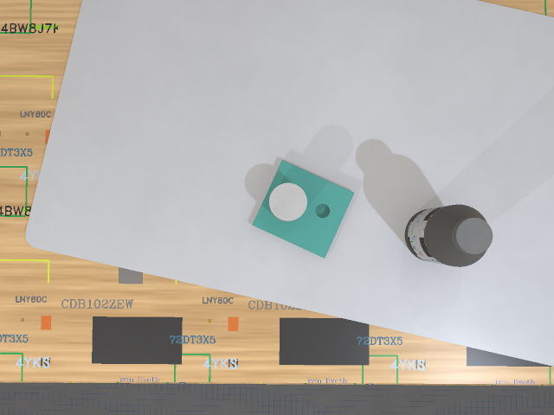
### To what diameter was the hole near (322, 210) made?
0.6 in

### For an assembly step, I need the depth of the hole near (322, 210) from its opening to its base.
0.3 in

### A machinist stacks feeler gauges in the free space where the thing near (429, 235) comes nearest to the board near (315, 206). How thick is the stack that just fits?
2.5 in

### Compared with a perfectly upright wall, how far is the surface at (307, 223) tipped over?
90 degrees

